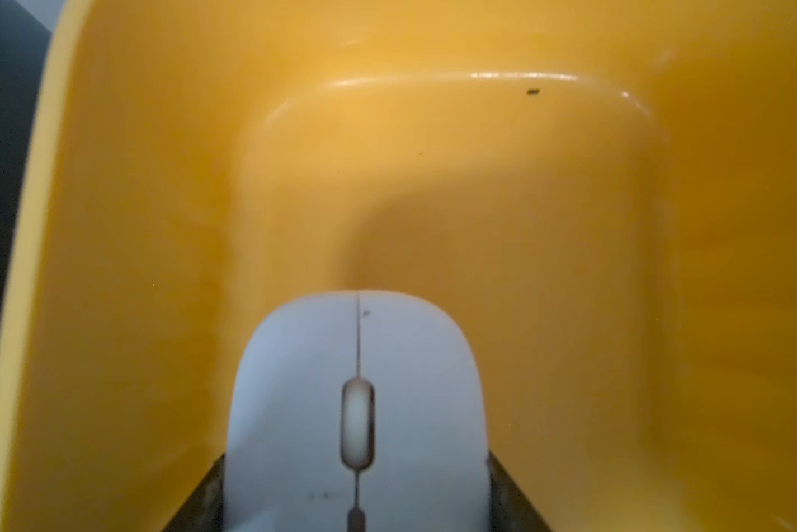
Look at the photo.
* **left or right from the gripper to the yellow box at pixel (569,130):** right
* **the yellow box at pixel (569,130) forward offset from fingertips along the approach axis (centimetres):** 6.3
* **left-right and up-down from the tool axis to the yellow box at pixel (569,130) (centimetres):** right: 6.8, up: 6.7
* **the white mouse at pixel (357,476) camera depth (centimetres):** 7.2
